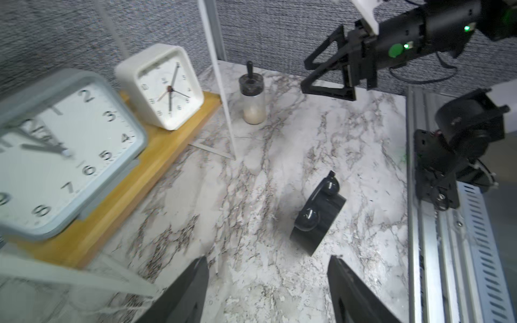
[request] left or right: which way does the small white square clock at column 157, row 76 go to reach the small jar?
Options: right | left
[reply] right
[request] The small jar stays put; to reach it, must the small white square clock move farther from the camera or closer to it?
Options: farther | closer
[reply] farther
